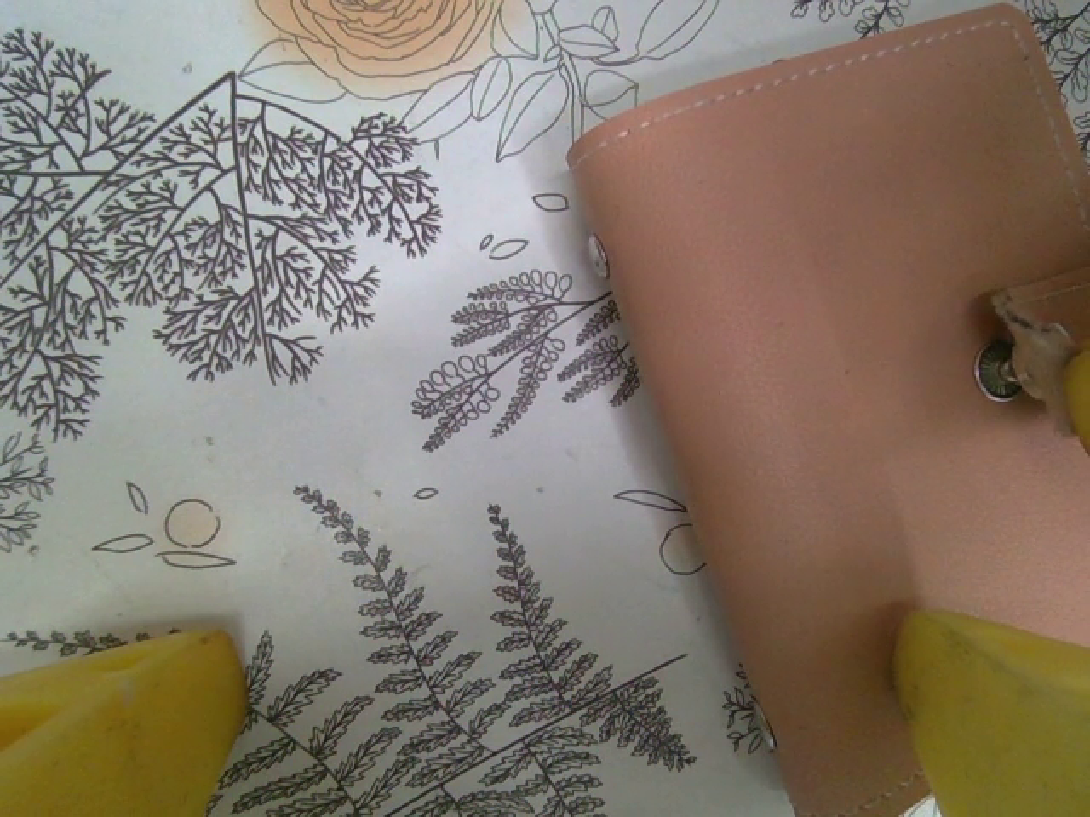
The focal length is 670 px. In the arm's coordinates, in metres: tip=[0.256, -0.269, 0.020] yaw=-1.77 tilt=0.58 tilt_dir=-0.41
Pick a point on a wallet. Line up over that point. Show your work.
Wallet: at (811, 220)
Where the gripper would land: (557, 642)
Error right in the picture ≈ 0.033 m
Error up in the picture ≈ 0.060 m
Picture right, in the arm's axes = (cos(yaw), sin(yaw)) = (cos(-1.77), sin(-1.77)) = (-0.198, -0.980)
Picture up, in the arm's axes = (-sin(yaw), cos(yaw)) = (0.980, -0.198)
Move = error right × picture right + error up × picture up = 0.033 × (-0.198, -0.980) + 0.060 × (0.980, -0.198) = (0.052, -0.044) m
New position = tip + move = (0.256, -0.269) + (0.052, -0.044) = (0.308, -0.313) m
Distance to move = √(0.052² + (-0.044)²) = 0.068 m
Lined up before moving (within 0.02 m)? 0.068 ≥ 0.02, so no
